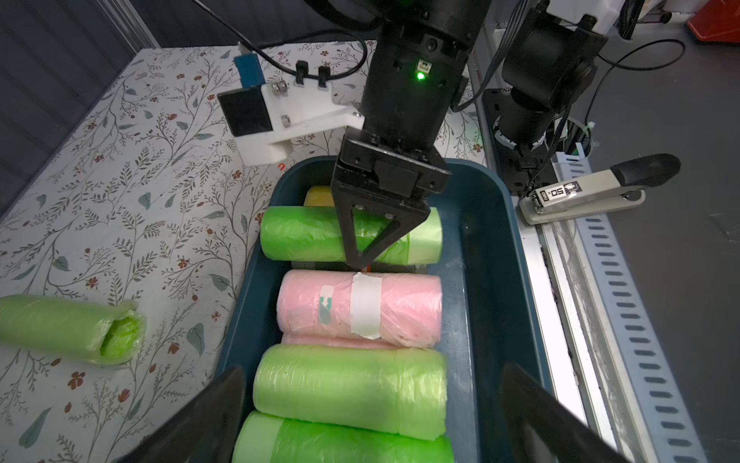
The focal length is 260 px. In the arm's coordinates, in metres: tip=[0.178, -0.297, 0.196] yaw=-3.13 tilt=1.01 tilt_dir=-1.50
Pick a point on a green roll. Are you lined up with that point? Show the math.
Green roll: pixel (96, 333)
Spot straight below the gripper: (381, 385)
Gap right in the picture ≈ -0.272 m
Gap up in the picture ≈ 0.041 m
Picture right, in the arm's axes = (cos(yaw), sin(yaw)) = (cos(-3.13), sin(-3.13)) = (-1.000, -0.012)
Picture up, in the arm's axes = (-sin(yaw), cos(yaw)) = (0.012, -1.000)
Move = gap right × picture right + gap up × picture up = -0.272 × (-1.000, -0.012) + 0.041 × (0.012, -1.000) = (0.272, -0.038) m
New position = tip + move = (0.178, -0.297) + (0.272, -0.038) = (0.450, -0.335) m
Distance to move = √(0.272² + (-0.038)²) = 0.275 m
Lined up (within 0.02 m)? 0.275 ≥ 0.02, so no
